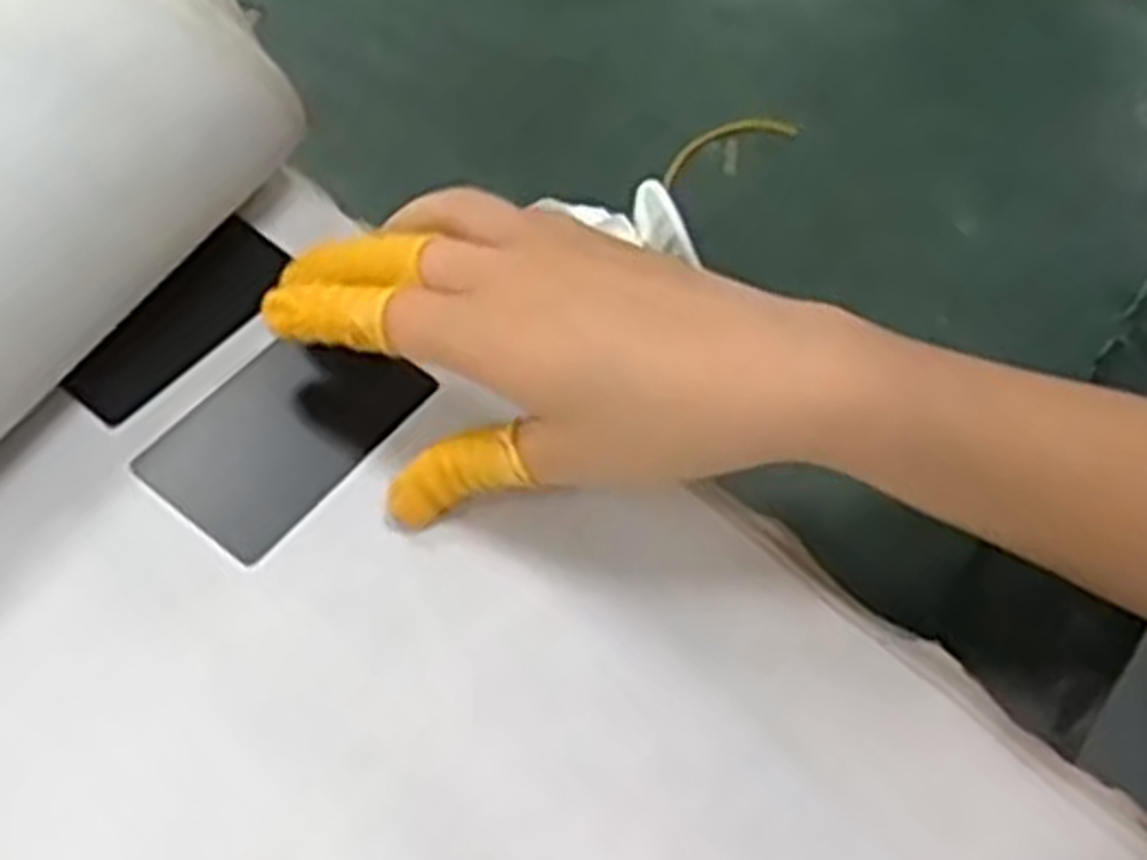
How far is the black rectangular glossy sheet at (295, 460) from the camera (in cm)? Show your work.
Edges: (217, 544), (405, 362)
Physical size ≈ 8.4 cm
Size in the image = √((405 − 217)² + (544 − 362)²) = 262 px
Focal length ≈ 1330 px
Depth = focal length × physical size / size in the image = 1330 × 8.4 / 262 = 42.6 cm
